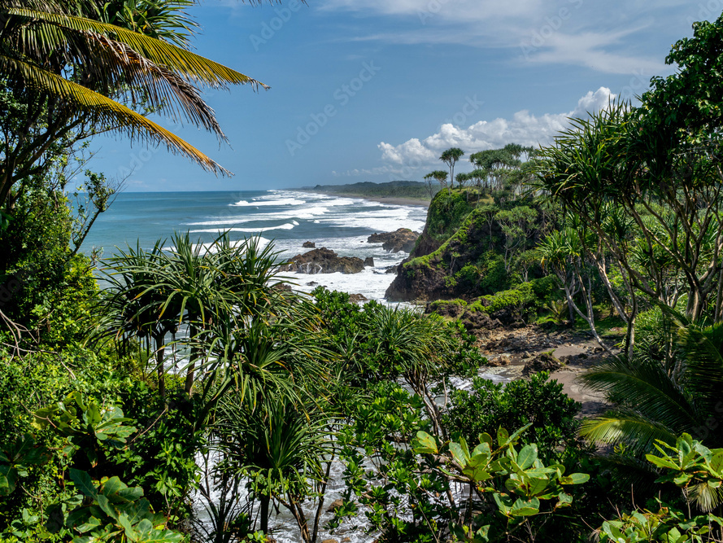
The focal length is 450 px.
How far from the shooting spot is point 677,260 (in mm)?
7095

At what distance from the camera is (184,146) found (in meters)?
4.75

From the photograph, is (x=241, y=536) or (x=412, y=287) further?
(x=412, y=287)

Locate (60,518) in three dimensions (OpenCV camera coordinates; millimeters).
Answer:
(-2169, 1787, 3372)

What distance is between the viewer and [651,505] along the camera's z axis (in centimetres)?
317

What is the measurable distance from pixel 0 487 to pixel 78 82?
19.0 ft

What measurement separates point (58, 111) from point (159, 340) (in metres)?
4.23

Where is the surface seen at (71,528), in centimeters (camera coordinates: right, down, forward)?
(-200, 178, 323)

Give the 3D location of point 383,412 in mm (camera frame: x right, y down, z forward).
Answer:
(234, 1463, 4713)

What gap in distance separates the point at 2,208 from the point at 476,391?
685 cm

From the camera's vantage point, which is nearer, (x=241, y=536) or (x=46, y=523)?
(x=46, y=523)

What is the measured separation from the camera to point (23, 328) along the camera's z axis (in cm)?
663

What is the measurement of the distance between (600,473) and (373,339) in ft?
10.7

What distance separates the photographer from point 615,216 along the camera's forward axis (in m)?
8.36

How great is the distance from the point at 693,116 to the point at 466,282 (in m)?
22.0

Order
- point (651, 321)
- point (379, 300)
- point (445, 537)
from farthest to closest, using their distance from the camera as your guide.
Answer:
point (379, 300) > point (651, 321) > point (445, 537)

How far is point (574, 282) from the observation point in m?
21.4

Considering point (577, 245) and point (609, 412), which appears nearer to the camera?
point (609, 412)

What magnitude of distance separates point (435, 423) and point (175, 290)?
3.88 meters

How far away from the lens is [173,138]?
4.68 m

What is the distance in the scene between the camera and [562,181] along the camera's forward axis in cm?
744

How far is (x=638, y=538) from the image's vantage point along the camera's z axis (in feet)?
7.26

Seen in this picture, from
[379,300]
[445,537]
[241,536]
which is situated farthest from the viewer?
[379,300]
